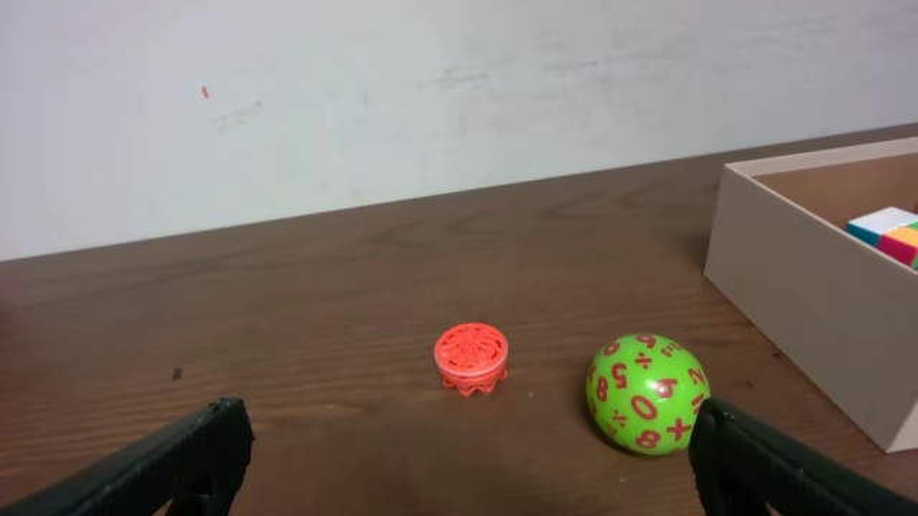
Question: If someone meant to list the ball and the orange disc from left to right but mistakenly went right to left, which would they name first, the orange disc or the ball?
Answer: the ball

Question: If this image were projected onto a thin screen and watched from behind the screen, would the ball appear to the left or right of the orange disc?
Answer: left

